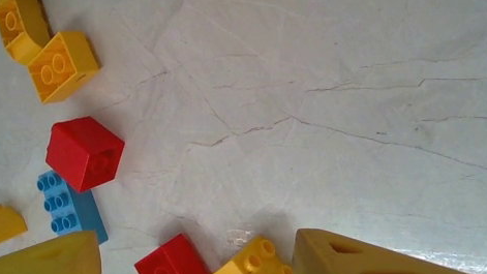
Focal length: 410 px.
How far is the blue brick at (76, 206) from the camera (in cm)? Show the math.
Real size ≈ 3.6 cm
Endpoints: (50, 216), (94, 200)
Apparent size = sqrt((94 - 50)^2 + (216 - 200)^2) = 47 px
Distance from the camera = focal length * real size / apparent size = 410 * 3.6 / 47 = 31.4 cm
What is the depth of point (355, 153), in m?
0.19
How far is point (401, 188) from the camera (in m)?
0.18
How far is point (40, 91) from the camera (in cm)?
28.9
